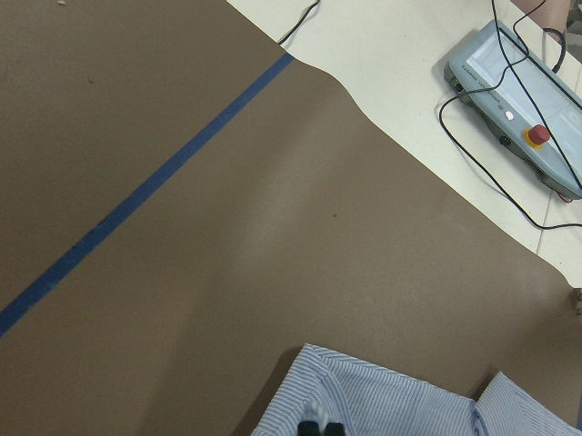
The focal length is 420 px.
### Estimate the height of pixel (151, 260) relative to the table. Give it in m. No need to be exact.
0.00 metres

